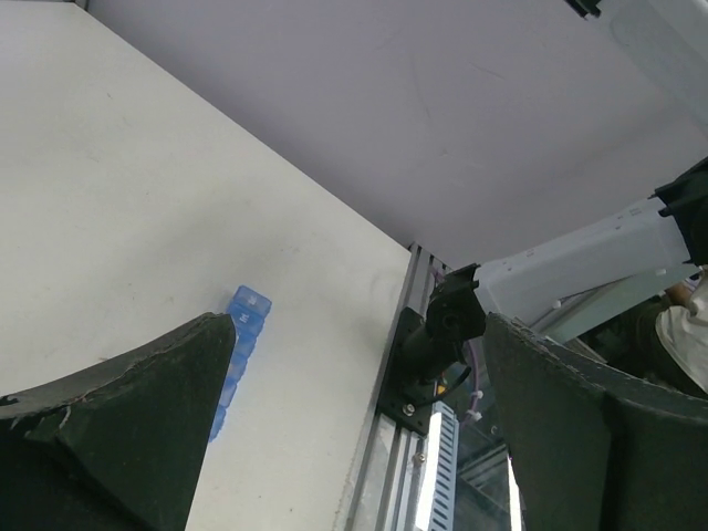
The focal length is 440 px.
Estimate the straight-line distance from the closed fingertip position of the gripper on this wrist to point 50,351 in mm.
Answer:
300

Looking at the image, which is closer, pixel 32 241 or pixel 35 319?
pixel 35 319

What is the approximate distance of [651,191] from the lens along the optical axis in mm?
686

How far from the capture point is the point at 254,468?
0.360 meters

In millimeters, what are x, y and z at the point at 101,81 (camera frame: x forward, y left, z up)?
(599, 354, 263)

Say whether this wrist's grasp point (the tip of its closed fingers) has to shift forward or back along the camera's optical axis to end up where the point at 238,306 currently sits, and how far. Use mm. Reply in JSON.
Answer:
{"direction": "forward", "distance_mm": 288}

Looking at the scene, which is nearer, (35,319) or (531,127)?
(35,319)

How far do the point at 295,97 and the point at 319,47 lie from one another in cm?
9.0

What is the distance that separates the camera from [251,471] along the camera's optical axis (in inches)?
14.08

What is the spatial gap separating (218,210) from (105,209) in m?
0.136

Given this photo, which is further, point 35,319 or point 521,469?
point 35,319

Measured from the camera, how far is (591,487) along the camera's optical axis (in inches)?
3.11

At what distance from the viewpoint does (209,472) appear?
33.8 cm

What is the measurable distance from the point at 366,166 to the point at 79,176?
0.453 meters

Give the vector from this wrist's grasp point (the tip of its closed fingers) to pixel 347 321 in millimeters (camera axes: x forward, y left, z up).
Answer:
(406, 9, -48)

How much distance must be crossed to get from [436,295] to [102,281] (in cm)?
34.3

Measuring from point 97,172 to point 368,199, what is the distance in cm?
45.0

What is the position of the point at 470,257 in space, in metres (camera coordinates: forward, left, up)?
(0.818, -0.219, 0.024)

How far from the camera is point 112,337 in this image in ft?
1.202

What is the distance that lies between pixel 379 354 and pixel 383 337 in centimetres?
3.2

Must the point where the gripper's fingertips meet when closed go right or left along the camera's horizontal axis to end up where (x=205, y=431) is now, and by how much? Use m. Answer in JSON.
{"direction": "left", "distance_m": 0.044}

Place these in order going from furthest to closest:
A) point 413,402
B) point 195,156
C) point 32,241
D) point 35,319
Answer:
point 195,156 > point 413,402 > point 32,241 > point 35,319

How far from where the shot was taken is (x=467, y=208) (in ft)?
2.527

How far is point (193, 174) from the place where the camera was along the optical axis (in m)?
0.578

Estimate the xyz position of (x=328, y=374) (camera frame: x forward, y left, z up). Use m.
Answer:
(0.477, 0.029, -0.115)

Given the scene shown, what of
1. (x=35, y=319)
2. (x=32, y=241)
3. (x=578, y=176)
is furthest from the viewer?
(x=578, y=176)

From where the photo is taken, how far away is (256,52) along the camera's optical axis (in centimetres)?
71.5
